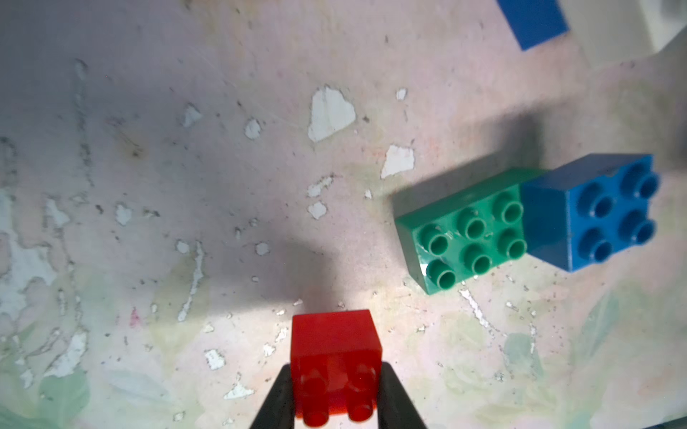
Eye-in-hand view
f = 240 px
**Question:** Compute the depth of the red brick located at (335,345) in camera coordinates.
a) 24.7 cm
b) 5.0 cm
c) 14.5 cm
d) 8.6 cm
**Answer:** d)

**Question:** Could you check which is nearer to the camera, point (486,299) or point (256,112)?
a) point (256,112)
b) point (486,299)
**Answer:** a)

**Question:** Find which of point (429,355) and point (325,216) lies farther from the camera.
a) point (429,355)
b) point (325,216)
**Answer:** a)

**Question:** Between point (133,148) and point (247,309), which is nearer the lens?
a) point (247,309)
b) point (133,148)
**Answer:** b)

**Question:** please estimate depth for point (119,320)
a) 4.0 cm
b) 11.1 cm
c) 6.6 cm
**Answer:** b)

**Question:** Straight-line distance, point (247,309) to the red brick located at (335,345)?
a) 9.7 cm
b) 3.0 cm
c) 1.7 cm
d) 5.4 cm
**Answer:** d)

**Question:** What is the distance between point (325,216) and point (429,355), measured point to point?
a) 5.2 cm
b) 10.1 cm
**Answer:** b)

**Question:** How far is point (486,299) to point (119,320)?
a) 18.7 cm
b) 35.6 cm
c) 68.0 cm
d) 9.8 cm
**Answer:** a)

